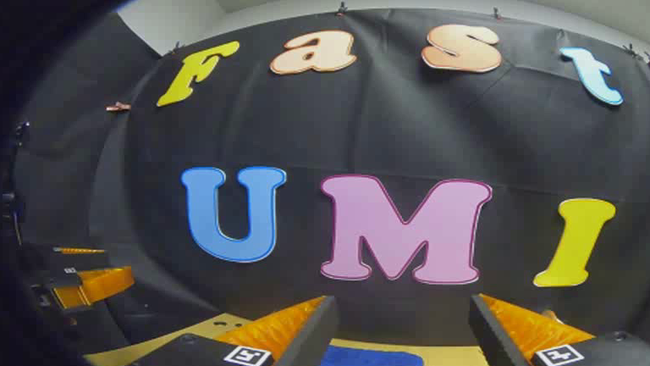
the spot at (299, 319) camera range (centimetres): 11.3
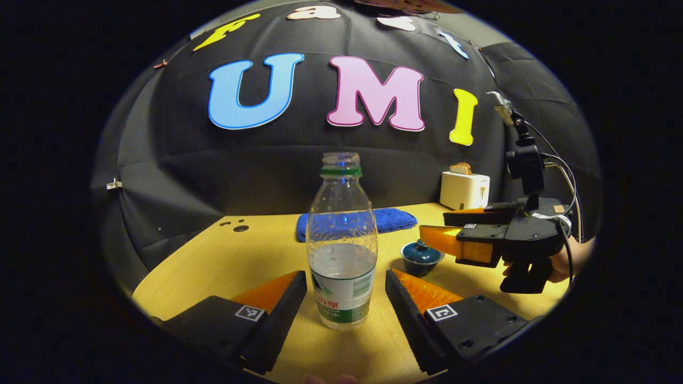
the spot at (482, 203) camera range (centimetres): 52.7
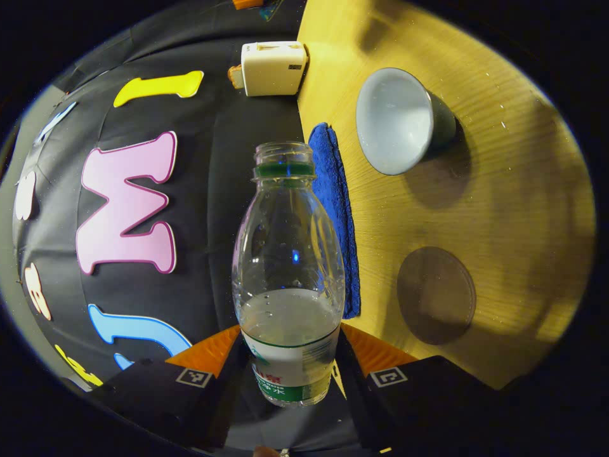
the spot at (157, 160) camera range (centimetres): 35.8
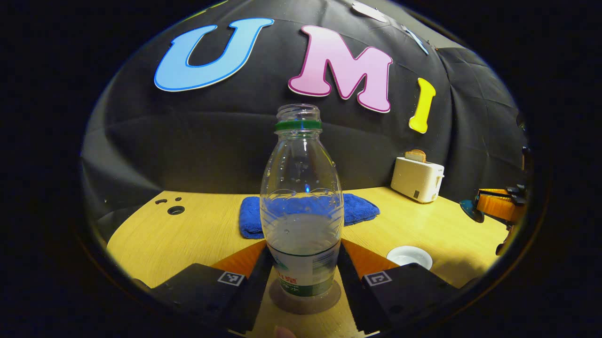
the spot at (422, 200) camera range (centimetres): 44.1
